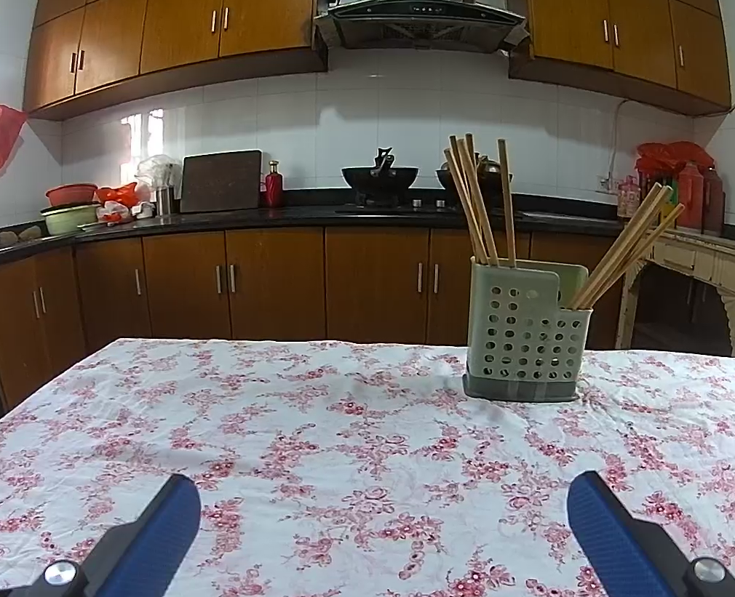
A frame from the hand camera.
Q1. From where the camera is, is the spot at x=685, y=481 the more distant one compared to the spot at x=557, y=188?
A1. Nope.

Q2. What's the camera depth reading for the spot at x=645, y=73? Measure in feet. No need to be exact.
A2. The depth of the spot at x=645, y=73 is 5 ft.

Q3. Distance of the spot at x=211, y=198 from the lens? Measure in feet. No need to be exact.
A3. From where the picture was taken, the spot at x=211, y=198 is about 7 ft away.

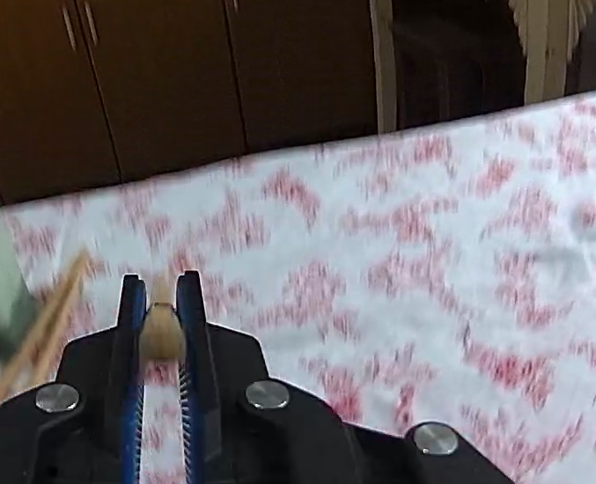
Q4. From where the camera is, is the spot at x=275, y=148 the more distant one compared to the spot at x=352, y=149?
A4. Yep.

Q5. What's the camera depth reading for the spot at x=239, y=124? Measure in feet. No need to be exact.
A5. The depth of the spot at x=239, y=124 is 5 ft.

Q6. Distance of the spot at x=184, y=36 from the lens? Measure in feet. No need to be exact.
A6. From where the picture was taken, the spot at x=184, y=36 is about 4 ft away.

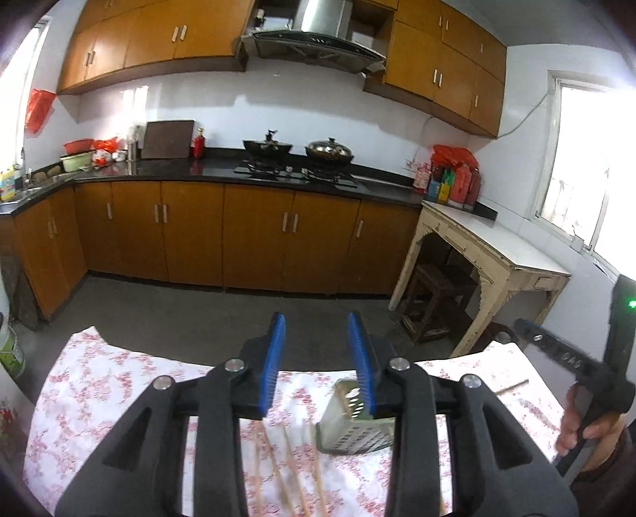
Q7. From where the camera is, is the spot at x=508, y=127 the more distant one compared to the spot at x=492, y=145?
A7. Nope.

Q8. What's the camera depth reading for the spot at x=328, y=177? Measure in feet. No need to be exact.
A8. The depth of the spot at x=328, y=177 is 5 ft.

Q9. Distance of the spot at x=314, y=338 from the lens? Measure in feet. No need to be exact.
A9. From where the picture was taken, the spot at x=314, y=338 is about 4 ft away.

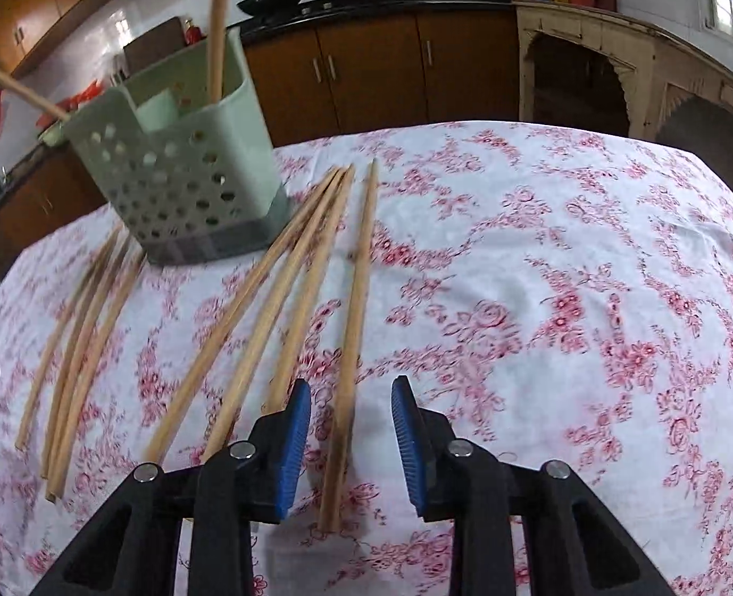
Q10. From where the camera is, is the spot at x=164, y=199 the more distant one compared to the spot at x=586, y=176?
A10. Nope.

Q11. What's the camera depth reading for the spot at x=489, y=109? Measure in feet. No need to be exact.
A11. The depth of the spot at x=489, y=109 is 4 ft.

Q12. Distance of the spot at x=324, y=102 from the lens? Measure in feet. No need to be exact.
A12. From where the picture was taken, the spot at x=324, y=102 is about 4 ft away.

